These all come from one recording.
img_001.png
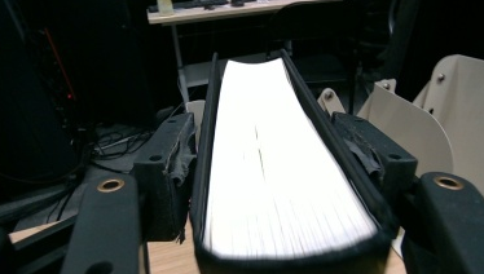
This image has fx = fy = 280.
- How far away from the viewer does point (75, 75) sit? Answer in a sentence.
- Point (75, 75) has a depth from the camera of 1.68 m.
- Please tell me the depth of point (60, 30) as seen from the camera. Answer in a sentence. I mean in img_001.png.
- The z-distance from the camera to point (60, 30) is 1.54 m.
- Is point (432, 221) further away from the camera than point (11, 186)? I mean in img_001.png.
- no
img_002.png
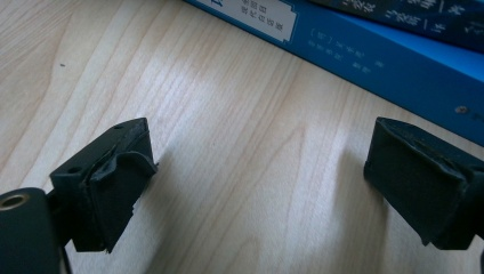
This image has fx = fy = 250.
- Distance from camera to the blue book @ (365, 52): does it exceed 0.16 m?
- no
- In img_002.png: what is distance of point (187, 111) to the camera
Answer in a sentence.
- Point (187, 111) is at a depth of 0.11 m.
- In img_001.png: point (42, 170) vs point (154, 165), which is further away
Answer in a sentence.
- For point (42, 170) versus point (154, 165), the deeper object is point (42, 170).
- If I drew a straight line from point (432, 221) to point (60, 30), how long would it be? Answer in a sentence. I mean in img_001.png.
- A string stretched from point (432, 221) to point (60, 30) would measure 1.91 m.
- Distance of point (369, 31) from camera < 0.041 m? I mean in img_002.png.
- no
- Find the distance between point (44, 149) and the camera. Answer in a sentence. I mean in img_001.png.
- Point (44, 149) appears at a camera distance of 1.32 m.
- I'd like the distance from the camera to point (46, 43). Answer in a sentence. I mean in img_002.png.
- The z-distance from the camera to point (46, 43) is 0.12 m.
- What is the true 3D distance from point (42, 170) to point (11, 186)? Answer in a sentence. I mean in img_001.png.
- Point (42, 170) and point (11, 186) sit about 0.14 m from each other.
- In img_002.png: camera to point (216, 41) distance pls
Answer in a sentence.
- Along the camera's viewing axis, point (216, 41) is 0.12 m out.
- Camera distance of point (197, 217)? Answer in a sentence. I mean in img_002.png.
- The range from the camera to point (197, 217) is 0.09 m.
